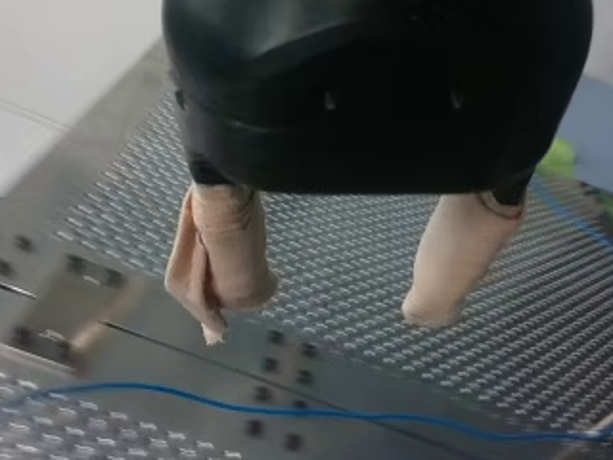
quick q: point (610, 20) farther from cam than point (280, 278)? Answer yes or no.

Yes.

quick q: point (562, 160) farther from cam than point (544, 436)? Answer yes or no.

Yes.

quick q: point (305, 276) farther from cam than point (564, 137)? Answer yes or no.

No.

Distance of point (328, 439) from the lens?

Approximately 429 mm.

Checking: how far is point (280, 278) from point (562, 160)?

Approximately 798 mm.

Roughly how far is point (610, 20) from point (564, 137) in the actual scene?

Approximately 473 mm.

